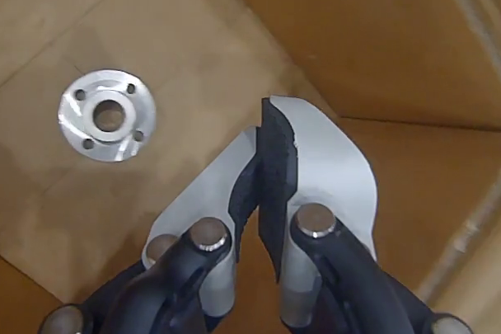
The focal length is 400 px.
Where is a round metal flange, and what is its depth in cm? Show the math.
Position in the image: (106, 112)
Endpoints: (106, 69), (106, 161)
Apparent span = 161 - 69 = 92 px
Real span ≈ 5.9 cm
Distance from the camera = focal length · real span / apparent span = 400 · 5.9 / 92 = 25.7 cm
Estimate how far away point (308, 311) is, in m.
0.092
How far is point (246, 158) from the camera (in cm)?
11.6
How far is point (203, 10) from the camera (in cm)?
27.4
